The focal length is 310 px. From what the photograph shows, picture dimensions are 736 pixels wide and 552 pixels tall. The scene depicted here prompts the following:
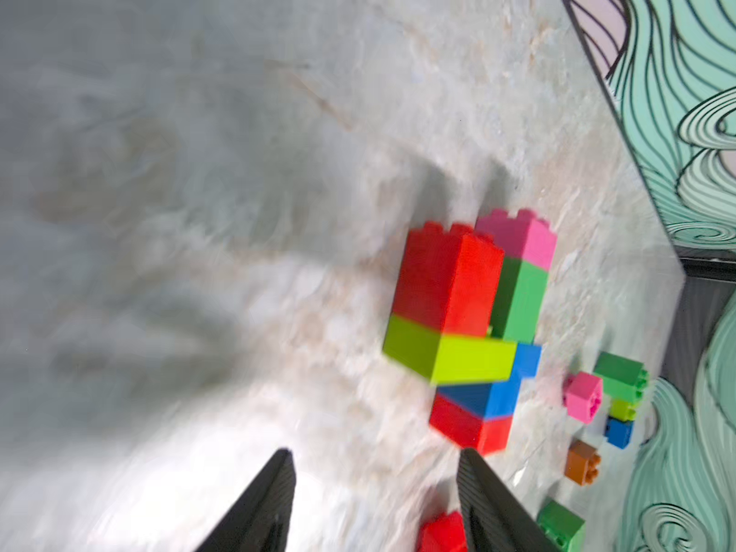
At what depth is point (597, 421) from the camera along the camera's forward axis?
1.292 ft

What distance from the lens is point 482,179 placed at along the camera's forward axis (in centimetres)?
17.7

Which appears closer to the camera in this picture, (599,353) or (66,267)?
(66,267)

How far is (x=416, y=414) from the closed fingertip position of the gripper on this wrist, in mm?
84

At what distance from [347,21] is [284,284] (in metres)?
0.093

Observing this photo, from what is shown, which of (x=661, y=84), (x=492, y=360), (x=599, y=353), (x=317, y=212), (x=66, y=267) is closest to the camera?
(x=66, y=267)

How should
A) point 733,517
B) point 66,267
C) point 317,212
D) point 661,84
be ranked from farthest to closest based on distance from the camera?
point 733,517
point 661,84
point 317,212
point 66,267

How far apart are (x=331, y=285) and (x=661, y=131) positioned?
0.421 m

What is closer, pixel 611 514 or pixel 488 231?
pixel 488 231

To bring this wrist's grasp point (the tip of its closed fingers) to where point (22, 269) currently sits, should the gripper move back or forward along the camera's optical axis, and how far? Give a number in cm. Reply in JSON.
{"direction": "back", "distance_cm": 1.8}

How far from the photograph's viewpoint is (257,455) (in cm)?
11.9

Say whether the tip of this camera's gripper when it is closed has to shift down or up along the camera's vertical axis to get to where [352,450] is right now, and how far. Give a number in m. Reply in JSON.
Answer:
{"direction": "down", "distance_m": 0.026}

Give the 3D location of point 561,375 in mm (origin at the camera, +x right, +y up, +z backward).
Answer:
(191, -92, -299)

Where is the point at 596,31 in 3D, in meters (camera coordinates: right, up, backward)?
(0.186, 0.185, -0.249)

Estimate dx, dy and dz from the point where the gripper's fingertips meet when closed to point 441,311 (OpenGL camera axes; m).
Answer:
(0.028, 0.038, -0.033)

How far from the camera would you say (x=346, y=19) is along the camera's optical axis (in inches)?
4.51

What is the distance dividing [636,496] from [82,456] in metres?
0.930

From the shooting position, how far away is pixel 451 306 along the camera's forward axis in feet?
0.419

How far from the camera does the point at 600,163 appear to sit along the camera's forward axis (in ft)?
0.909

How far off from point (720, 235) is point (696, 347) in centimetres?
24.0

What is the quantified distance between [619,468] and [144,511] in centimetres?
70.5

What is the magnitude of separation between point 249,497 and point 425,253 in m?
0.103

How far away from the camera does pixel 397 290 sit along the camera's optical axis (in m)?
0.148

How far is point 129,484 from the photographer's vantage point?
0.313 feet

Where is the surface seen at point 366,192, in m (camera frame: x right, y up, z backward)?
(0.000, 0.033, -0.131)

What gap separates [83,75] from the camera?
0.256 ft

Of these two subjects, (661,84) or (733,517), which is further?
(733,517)
